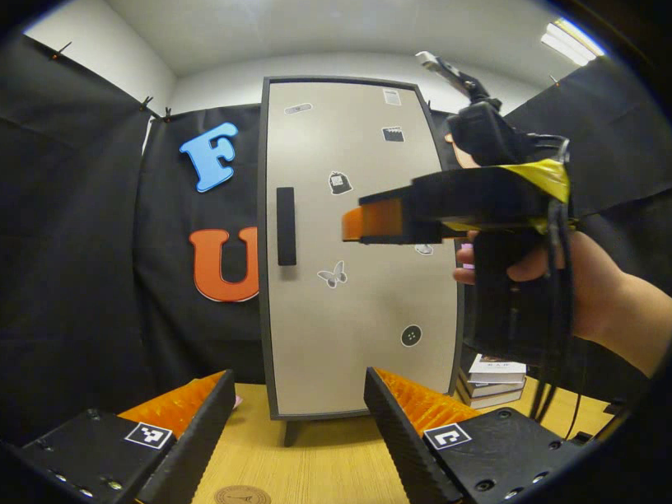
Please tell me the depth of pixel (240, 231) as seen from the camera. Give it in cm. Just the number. 88.0
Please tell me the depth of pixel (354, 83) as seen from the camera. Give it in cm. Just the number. 48.0
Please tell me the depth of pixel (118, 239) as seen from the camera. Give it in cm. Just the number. 69.2
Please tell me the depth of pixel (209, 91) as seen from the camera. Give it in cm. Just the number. 120.9
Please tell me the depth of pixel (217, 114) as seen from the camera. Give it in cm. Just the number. 89.8
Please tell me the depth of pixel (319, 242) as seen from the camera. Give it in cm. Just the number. 42.9
